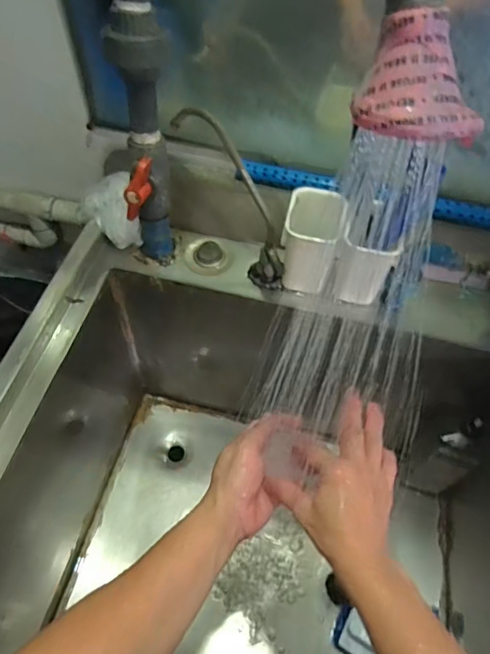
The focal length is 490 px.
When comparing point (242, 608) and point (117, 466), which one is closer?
point (242, 608)

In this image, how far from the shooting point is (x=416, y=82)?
244 millimetres

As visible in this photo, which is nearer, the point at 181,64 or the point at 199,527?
the point at 199,527

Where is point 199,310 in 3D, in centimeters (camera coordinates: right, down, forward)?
(-9.3, -3.5, 101.2)

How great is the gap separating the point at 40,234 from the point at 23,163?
327mm

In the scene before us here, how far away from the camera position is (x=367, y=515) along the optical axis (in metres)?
0.415

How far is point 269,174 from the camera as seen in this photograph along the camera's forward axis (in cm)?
69.2

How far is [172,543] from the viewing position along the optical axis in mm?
410

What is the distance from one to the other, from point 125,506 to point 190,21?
0.772 m

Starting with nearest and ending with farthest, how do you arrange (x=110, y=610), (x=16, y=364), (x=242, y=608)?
(x=110, y=610) → (x=16, y=364) → (x=242, y=608)

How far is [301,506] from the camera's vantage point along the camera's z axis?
0.439m

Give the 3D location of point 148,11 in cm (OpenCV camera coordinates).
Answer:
(-10.0, -32.5, 50.7)

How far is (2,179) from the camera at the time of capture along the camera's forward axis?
113.8cm

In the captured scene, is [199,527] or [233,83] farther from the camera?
[233,83]

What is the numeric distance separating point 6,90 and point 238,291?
73.5 cm

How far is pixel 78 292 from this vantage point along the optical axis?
0.664m

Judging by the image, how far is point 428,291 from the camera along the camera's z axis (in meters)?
0.691

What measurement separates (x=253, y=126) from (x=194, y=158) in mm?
120

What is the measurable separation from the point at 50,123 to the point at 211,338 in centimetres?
60.2

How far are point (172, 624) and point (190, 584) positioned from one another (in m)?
0.030

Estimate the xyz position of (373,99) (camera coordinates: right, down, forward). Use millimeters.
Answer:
(66, -117, 254)

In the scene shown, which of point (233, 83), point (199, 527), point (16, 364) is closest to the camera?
point (199, 527)

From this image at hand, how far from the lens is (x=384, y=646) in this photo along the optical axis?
36.3 cm
